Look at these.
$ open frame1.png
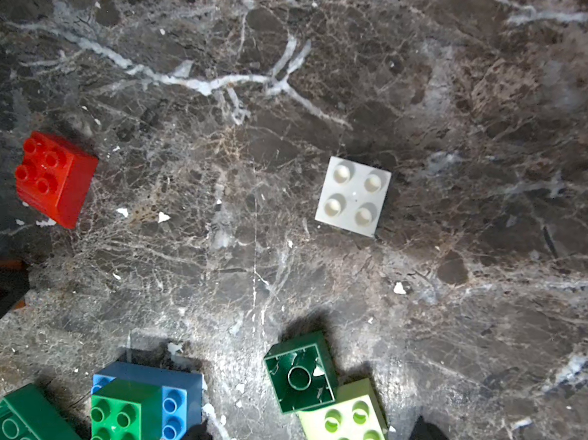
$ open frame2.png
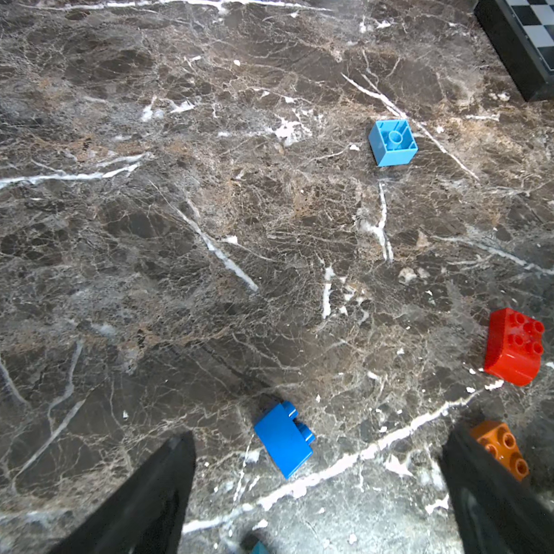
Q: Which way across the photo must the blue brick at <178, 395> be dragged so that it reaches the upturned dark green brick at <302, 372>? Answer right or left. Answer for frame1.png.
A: right
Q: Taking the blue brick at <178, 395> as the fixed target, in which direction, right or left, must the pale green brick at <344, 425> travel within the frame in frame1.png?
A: left
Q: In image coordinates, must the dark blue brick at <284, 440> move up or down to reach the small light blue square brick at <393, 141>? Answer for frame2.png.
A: up
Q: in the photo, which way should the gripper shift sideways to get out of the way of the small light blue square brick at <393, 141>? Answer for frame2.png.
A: left
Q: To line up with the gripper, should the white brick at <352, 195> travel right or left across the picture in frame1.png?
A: left
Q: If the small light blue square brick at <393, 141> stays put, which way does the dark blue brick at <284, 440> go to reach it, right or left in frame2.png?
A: right
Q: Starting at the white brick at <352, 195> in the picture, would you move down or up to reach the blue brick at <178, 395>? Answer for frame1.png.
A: down
